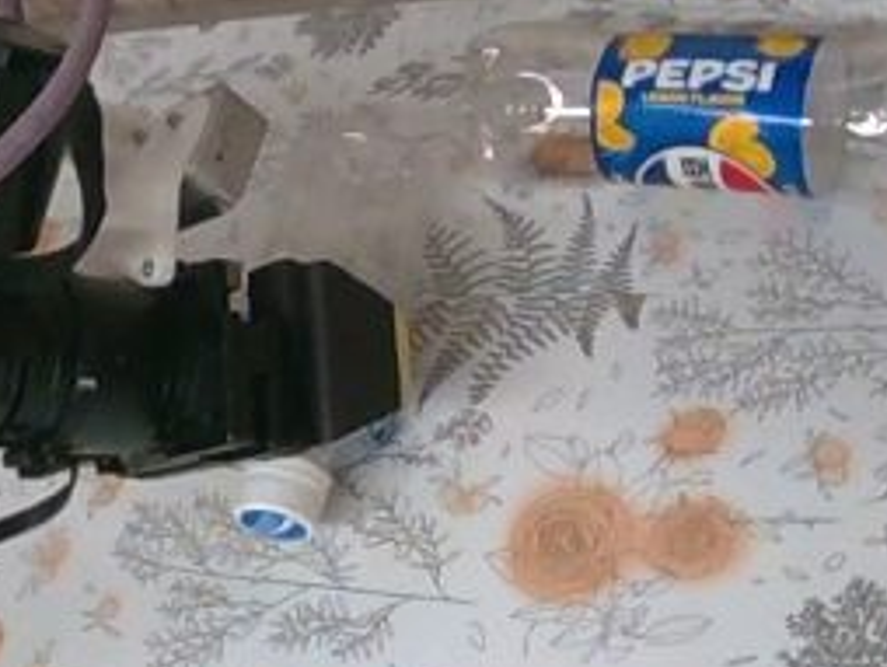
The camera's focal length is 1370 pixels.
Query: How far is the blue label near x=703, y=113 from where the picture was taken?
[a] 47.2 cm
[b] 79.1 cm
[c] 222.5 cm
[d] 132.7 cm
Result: [a] 47.2 cm
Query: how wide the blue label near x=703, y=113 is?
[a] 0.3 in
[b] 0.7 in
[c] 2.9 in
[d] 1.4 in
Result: [c] 2.9 in
